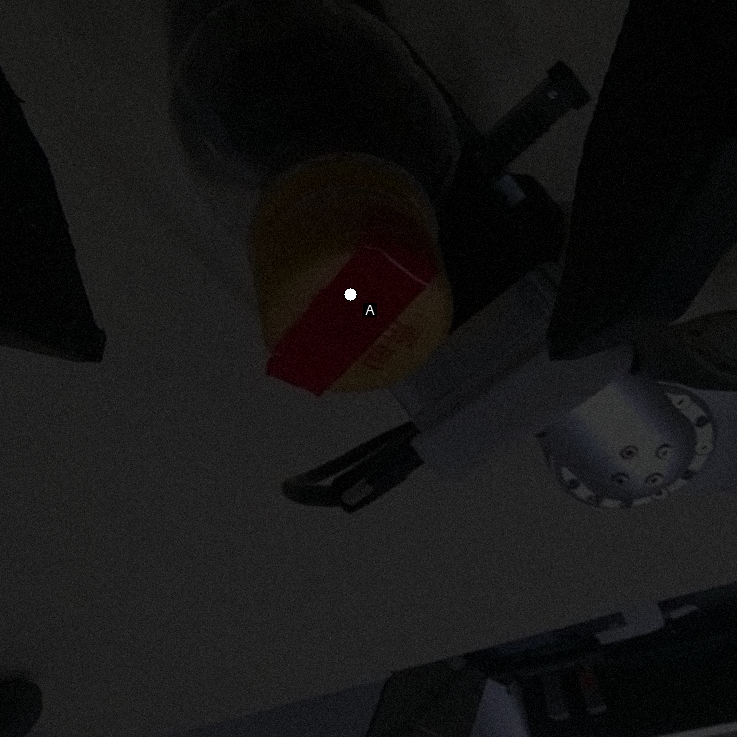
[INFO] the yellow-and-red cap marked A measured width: 2.8 cm.
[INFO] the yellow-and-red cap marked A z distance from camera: 9.8 cm.
